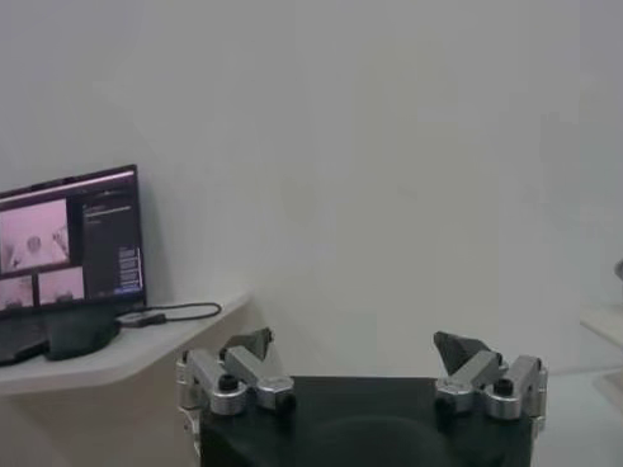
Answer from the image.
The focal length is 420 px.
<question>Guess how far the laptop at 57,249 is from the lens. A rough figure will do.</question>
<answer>820 mm</answer>
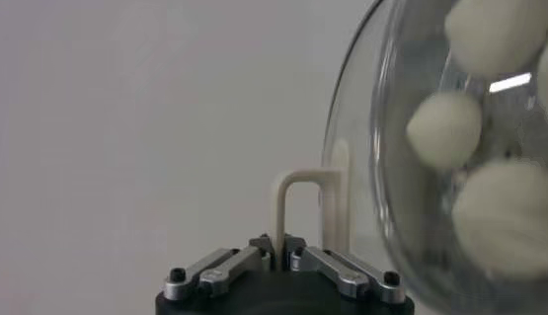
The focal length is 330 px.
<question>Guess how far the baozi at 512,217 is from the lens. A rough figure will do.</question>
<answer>193 mm</answer>
